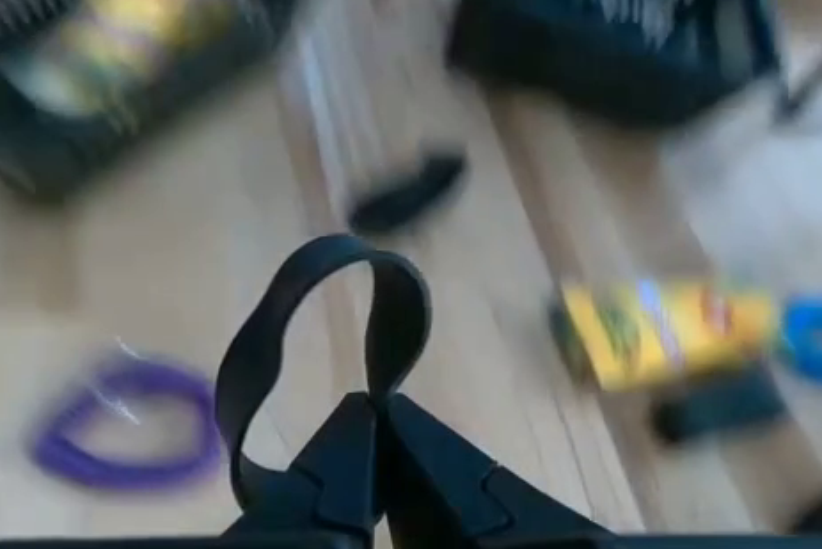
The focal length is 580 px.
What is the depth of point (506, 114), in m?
0.285
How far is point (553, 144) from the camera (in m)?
0.281
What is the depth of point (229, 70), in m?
0.233
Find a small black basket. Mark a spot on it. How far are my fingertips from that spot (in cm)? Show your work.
Where the fingertips would meet: pixel (388, 411), depth: about 10.9 cm
Small black basket: pixel (529, 39), depth: about 25.7 cm
Forward = object depth - fingertip depth = 25.7 - 10.9 = 14.8 cm
Right of the fingertips: about 7.8 cm
Down from the fingertips: about -14.1 cm
Straight-line distance = sqrt(forward^2 + right^2 + down^2) = sqrt(14.8^2 + 7.8^2 + (-14.1)^2) = 21.9 cm
